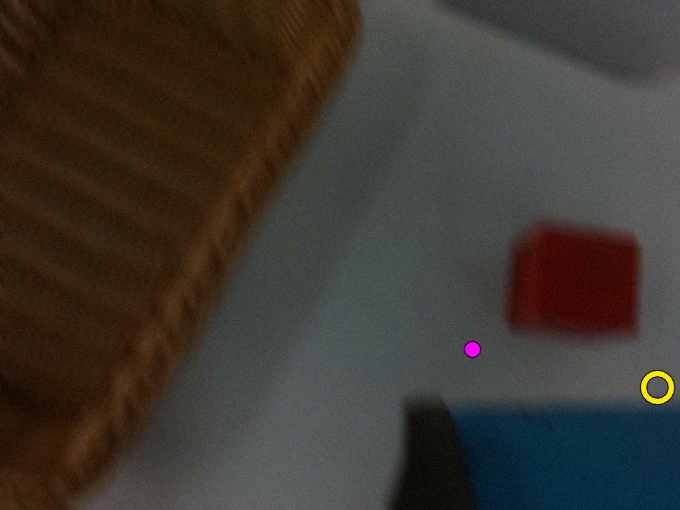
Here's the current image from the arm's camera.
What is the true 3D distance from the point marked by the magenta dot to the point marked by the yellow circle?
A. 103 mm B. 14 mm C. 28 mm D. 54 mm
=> A
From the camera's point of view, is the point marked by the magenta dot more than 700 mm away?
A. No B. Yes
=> A
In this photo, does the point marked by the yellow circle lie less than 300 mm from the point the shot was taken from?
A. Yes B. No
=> B
